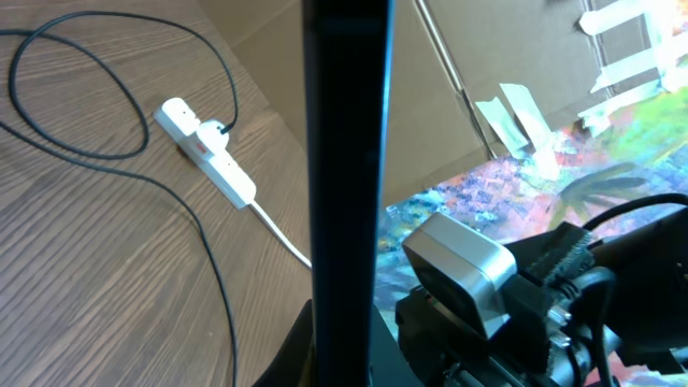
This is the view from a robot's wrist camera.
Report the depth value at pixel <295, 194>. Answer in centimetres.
Roughly 82.5 centimetres.

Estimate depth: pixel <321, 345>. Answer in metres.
Roughly 0.061 metres.

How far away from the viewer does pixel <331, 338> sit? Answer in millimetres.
Roughly 61 millimetres.

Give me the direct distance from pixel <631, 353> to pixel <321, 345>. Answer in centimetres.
Roughly 24.8 centimetres.

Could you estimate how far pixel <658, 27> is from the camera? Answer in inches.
Roughly 31.4 inches.

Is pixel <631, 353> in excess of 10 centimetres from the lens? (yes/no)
Yes.

